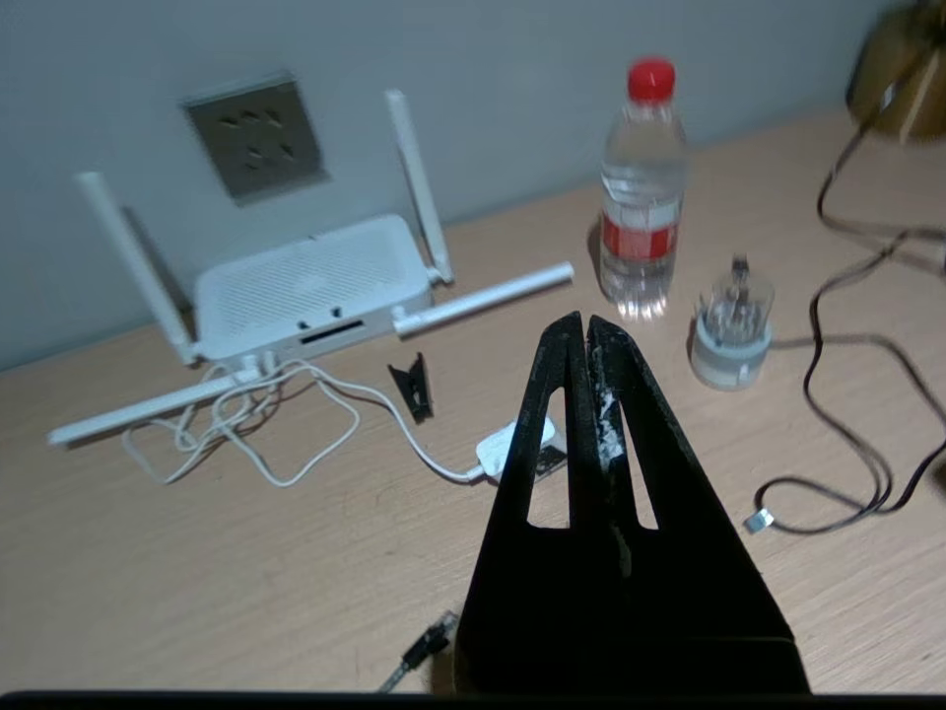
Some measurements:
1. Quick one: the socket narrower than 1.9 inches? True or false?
False.
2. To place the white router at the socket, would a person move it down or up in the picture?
up
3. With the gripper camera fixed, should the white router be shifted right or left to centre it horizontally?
right
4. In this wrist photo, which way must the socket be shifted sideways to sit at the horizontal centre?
right
